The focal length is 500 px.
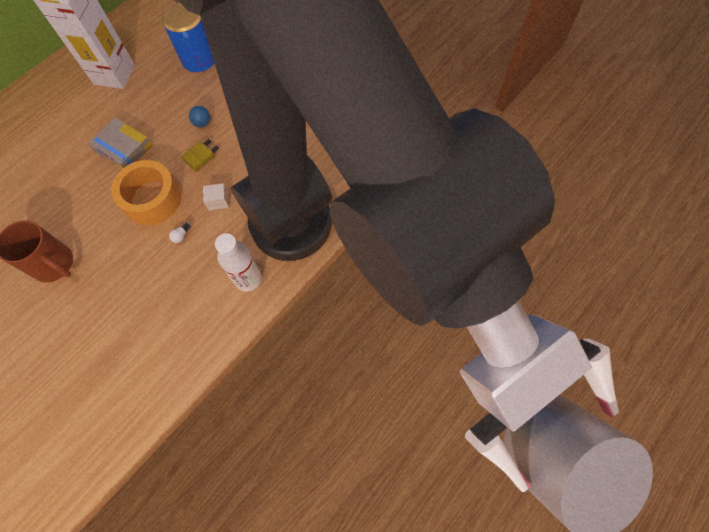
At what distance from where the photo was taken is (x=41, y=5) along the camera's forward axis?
2.757ft

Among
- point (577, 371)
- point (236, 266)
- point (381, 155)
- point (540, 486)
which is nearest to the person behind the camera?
point (381, 155)

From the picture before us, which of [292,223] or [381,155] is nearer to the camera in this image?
[381,155]

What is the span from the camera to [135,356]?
0.797m

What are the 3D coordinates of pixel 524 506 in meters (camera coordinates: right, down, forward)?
(0.501, 0.710, 1.471)

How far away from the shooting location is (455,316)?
13.94 inches

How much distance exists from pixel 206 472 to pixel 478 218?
1488 millimetres

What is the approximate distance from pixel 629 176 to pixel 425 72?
910mm

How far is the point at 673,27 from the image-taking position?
85.14 inches

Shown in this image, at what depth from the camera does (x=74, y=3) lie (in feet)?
2.739

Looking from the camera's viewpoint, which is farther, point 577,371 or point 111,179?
point 111,179

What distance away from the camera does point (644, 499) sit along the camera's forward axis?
1.377ft

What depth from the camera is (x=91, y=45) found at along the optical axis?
0.907m

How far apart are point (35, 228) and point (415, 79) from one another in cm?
75.4

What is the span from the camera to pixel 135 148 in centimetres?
91.9

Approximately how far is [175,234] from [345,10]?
64.0 centimetres

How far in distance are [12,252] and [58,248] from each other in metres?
0.071

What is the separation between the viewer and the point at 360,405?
1595 millimetres

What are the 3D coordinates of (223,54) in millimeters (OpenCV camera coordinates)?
(-108, -175, 413)

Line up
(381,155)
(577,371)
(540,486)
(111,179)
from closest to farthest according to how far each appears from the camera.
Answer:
1. (381,155)
2. (577,371)
3. (540,486)
4. (111,179)

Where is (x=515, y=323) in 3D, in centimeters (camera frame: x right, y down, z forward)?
(12.0, 4.3, 37.2)

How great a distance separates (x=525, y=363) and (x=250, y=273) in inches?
19.76
